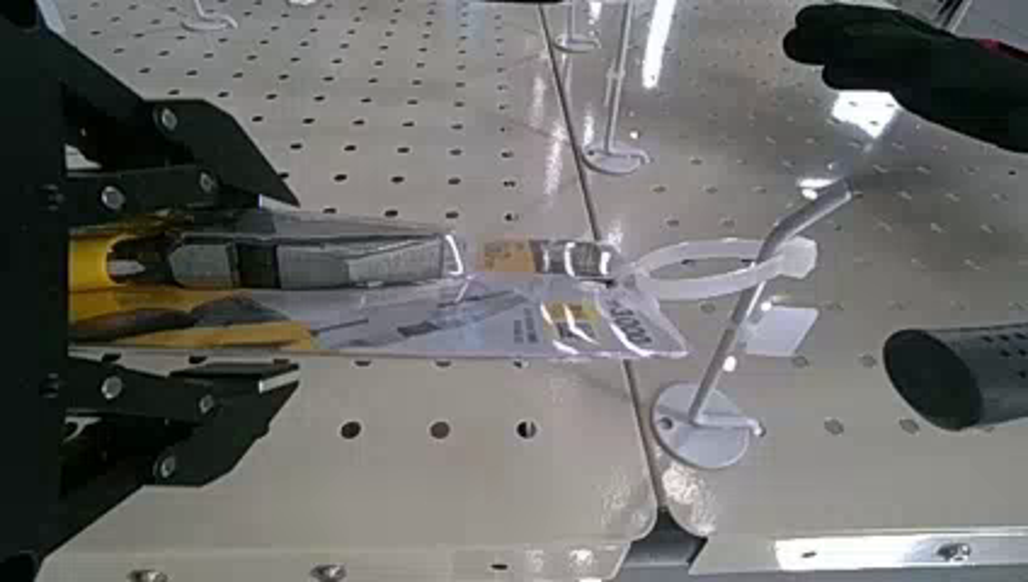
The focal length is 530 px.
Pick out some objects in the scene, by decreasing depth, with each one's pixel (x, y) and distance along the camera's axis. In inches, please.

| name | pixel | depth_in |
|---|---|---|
| white metal hook | [699, 425] | 7.1 |
| black cylinder | [961, 379] | 4.3 |

